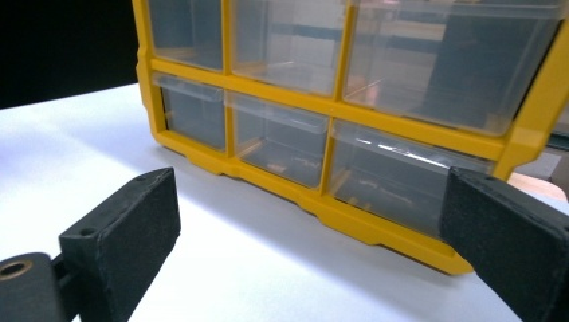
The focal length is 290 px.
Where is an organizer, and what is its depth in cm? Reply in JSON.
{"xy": [325, 98], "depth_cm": 24.5}
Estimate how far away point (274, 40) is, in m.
0.257
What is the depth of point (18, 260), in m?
0.059
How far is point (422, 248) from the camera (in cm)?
23.5
